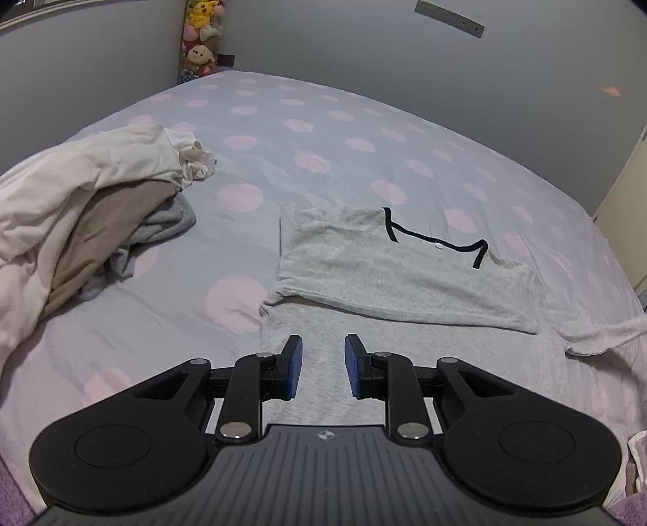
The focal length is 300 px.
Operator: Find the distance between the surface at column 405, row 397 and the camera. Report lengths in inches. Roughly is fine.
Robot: 3 inches
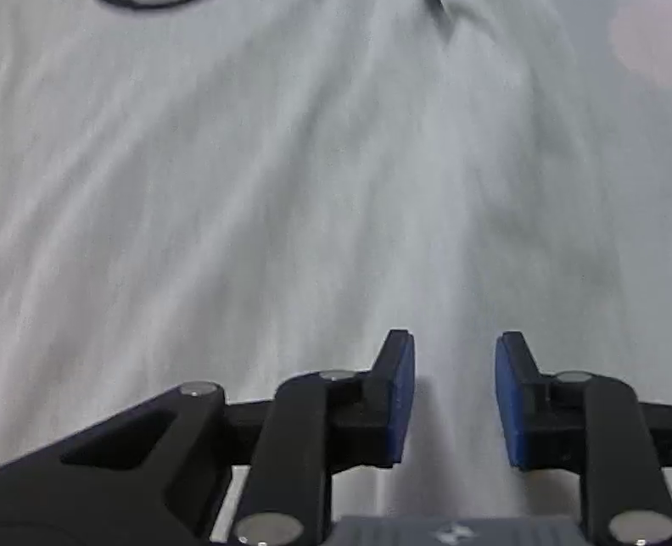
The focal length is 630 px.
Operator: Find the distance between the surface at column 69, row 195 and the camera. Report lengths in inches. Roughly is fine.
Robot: 10 inches
